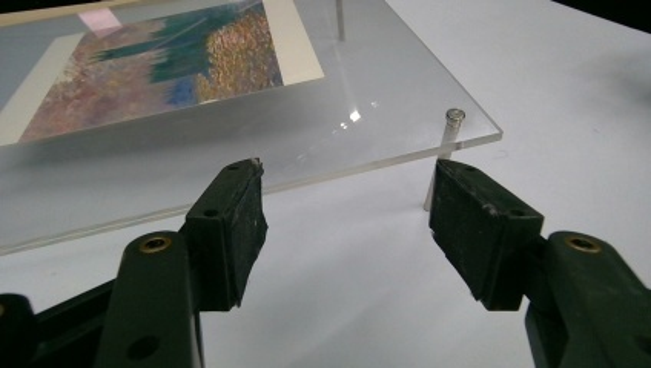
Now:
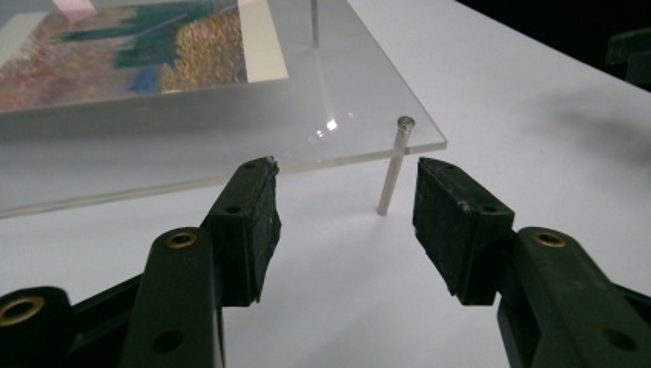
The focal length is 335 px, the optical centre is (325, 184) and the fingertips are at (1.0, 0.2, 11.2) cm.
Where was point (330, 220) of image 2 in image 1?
[375, 219]
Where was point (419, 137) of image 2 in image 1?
[470, 130]
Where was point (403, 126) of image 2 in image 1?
[452, 119]
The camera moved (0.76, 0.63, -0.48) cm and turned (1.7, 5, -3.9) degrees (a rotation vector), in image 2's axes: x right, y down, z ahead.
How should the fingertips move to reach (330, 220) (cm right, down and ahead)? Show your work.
Same point in image 1: (375, 219)
Lens distortion: small
With the camera's turn undone = (375, 219) rotated by (-1.7, -5, 3.9) degrees = (343, 231)
Disparity in x = 343 - 330 = 13 px
Pixels from centre = 343 - 325 = 18 px
Depth = (focal length * move right - pixels from centre * move ahead) / disparity = (335 * 0.76 - 18 * (-0.48)) / 13 = (254.6 - (-8.64)) / 13 = 263.24 / 13 = 20.2 cm
Right of the camera = (x - centre x) * depth / focal length = (330 - 325) * 20.2 / 335 = 0.3 cm
Down from the camera = (y - centre y) * depth / focal length = (220 - 184) * 20.2 / 335 = 2.2 cm
From the fingertips = (right, down, depth) - fingertips = (0.3, 2.2, 20.2) - (1.0, 0.2, 11.2) = (-0.7, 2.0, 9.0) cm
Between the fingers? no
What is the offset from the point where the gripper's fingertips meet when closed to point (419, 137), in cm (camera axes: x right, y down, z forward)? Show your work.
Same point in image 1: (470, 130)
Lens distortion: small
With the camera's turn undone = (470, 130) rotated by (-1.7, -5, 3.9) degrees = (439, 150)
Disparity in x = 439 - 419 = 20 px
Pixels from centre = 439 - 325 = 114 px
Depth = (focal length * move right - pixels from centre * move ahead) / disparity = (335 * 0.76 - 114 * (-0.48)) / 20 = (254.6 - (-54.72)) / 20 = 309.32 / 20 = 15.5 cm
Right of the camera = (x - centre x) * depth / focal length = (419 - 325) * 15.5 / 335 = 4.3 cm
Down from the camera = (y - centre y) * depth / focal length = (137 - 184) * 15.5 / 335 = -2.2 cm
From the fingertips = (right, down, depth) - fingertips = (4.3, -2.2, 15.5) - (1.0, 0.2, 11.2) = (3.3, -2.4, 4.3) cm
Between the fingers? no
